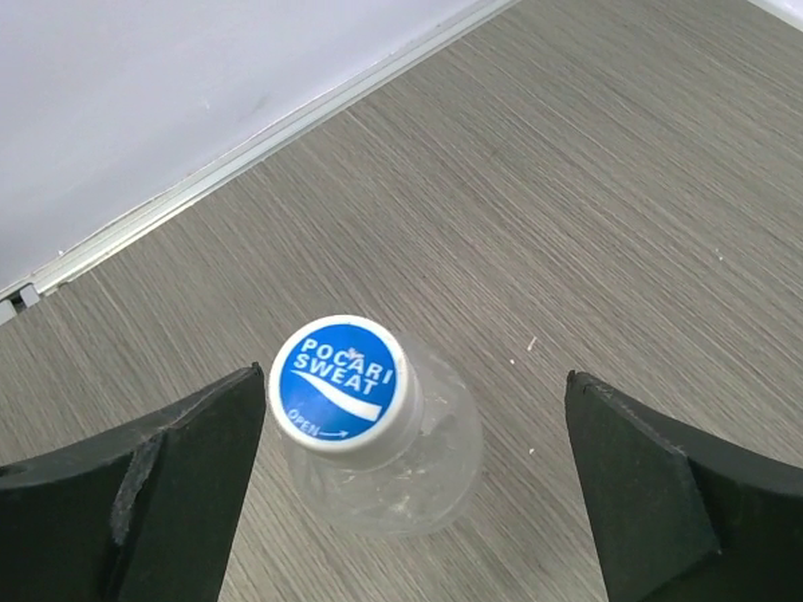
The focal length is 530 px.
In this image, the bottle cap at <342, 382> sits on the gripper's left.
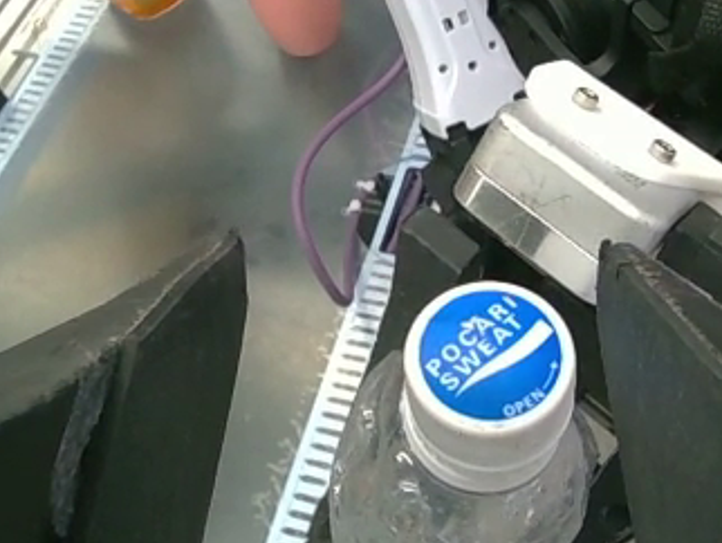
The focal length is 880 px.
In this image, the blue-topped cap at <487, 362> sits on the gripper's right.
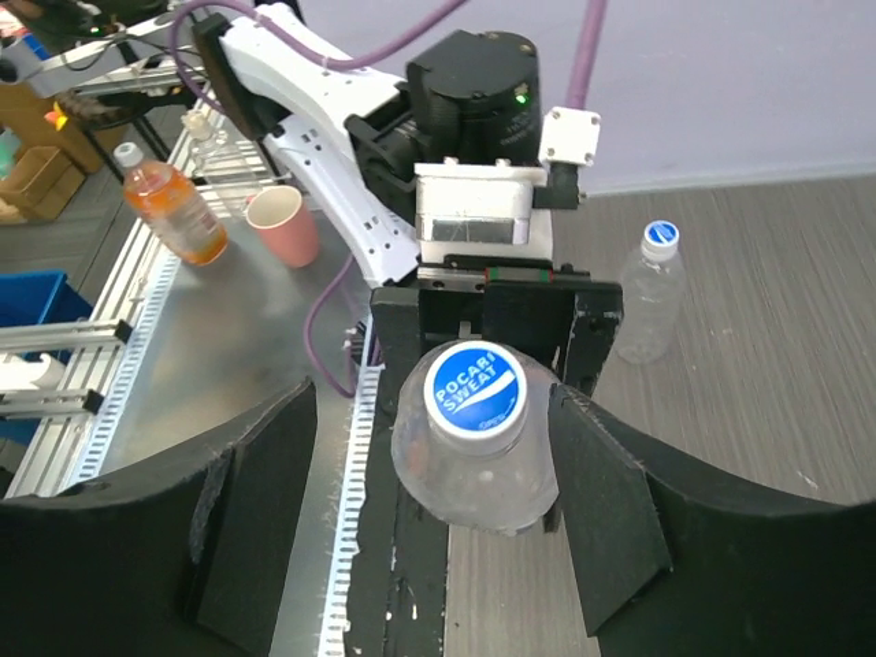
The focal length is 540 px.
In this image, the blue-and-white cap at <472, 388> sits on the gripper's right.
